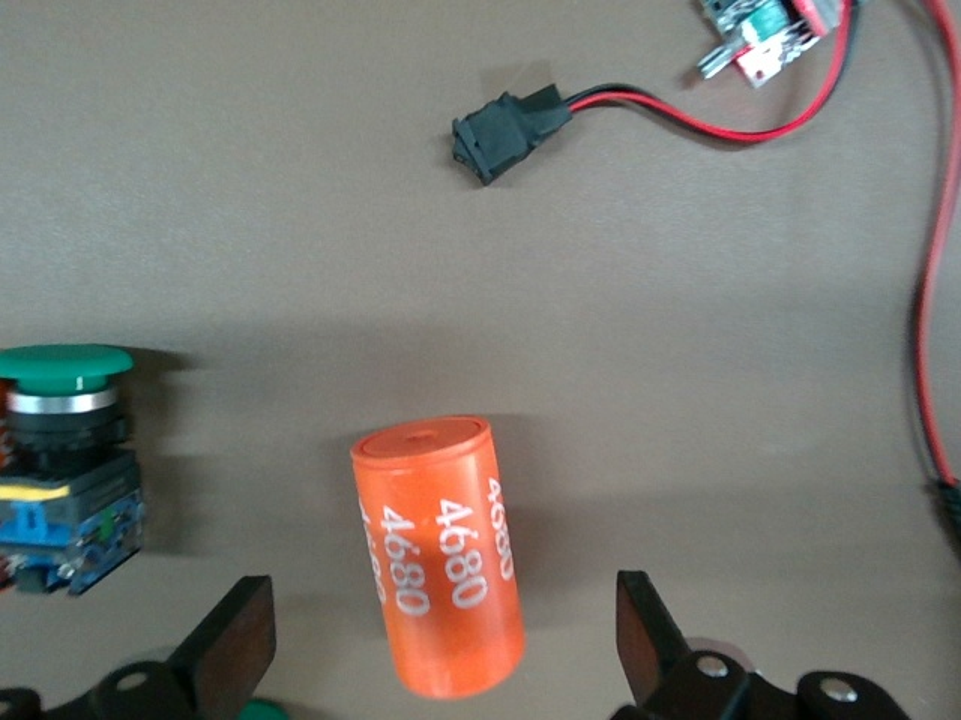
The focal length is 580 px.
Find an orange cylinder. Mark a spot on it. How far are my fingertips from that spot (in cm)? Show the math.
Where the fingertips would meet: pixel (448, 586), depth ≈ 16.4 cm
Orange cylinder: pixel (440, 557), depth ≈ 17.5 cm
Forward = object depth - fingertip depth = 17.5 - 16.4 = 1.1 cm
Right of the fingertips ≈ -0.3 cm
Down from the fingertips ≈ -0.5 cm
Straight-line distance = √(forward² + right² + down²) = √(1.1² + (-0.3)² + (-0.5)²) = 1.2 cm
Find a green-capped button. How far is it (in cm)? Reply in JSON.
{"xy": [62, 450], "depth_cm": 18.7}
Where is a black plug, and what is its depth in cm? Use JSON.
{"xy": [506, 129], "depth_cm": 18.5}
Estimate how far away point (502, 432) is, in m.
0.21
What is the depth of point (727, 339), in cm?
20.7
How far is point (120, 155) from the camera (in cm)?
19.7
